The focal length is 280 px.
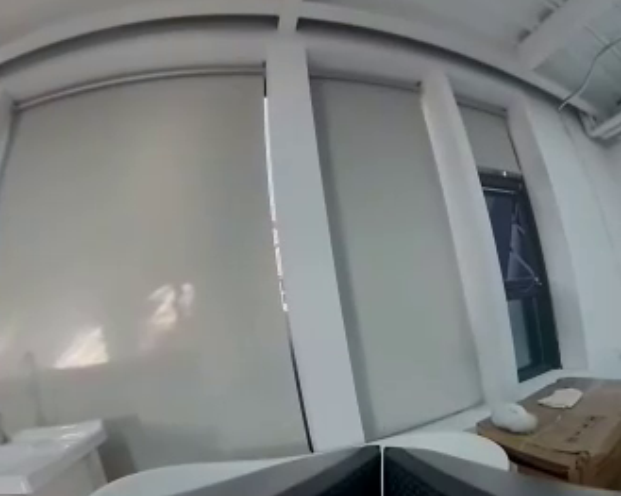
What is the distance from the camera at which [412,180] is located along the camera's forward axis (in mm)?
1634

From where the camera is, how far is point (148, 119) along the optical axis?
148.2 cm

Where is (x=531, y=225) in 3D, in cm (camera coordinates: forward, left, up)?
(179.1, -163.8, 24.7)

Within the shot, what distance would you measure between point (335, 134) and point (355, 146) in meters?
0.132

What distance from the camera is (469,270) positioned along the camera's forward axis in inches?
57.05

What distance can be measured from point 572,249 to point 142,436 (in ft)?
8.974

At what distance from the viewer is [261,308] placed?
1284 millimetres

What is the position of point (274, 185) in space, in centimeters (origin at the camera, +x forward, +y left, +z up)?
(134.1, 16.3, 28.0)

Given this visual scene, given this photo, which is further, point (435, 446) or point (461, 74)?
point (461, 74)

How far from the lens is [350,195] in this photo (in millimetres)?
1528

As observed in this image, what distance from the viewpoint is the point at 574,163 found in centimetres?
180.8

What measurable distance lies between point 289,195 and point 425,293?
0.846m

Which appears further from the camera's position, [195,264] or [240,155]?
[240,155]

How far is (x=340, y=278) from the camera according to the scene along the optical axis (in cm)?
137.9

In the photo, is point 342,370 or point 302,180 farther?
point 302,180

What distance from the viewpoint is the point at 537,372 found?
4.903ft

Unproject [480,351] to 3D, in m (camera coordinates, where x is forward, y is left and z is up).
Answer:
(1.322, -0.927, -0.557)

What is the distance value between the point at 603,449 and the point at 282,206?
149.5 centimetres

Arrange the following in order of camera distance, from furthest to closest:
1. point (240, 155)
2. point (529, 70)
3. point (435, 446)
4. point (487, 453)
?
point (529, 70)
point (240, 155)
point (435, 446)
point (487, 453)

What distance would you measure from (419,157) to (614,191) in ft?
7.356

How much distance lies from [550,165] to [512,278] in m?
0.949

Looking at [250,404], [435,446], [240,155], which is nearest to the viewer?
[435,446]

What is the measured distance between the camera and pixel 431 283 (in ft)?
4.752
